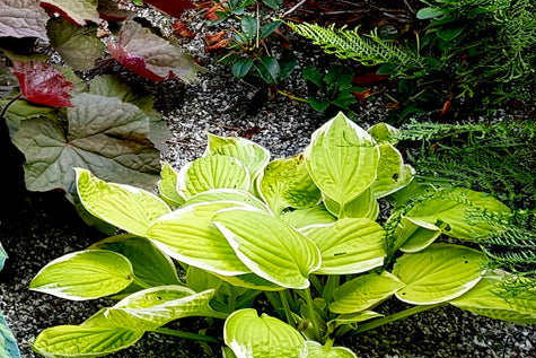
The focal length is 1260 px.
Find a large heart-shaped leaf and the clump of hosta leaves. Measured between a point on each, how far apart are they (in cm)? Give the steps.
Large heart-shaped leaf: pixel (89, 145), depth ≈ 132.0 cm
Clump of hosta leaves: pixel (293, 289), depth ≈ 131.3 cm
Gap across the image ≈ 26.2 cm
Depth gap = 132.0 - 131.3 = 0.7 cm
Total distance = √(gap across the image² + depth gap²) = √(26.2² + 0.7²) = 26.2 cm
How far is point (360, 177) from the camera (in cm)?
133.0
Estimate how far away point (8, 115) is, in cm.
132.0
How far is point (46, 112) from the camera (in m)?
1.330
